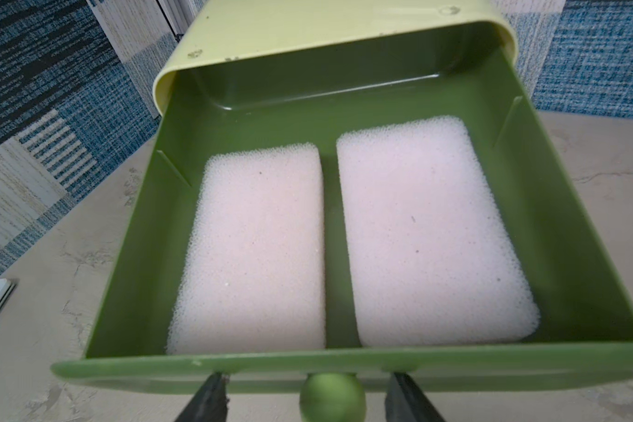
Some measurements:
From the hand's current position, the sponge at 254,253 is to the left.
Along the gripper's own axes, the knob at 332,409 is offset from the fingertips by 7 mm right, 7 mm down and 1 mm forward.
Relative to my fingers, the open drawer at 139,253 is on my left.
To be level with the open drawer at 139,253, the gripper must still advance 69 mm.
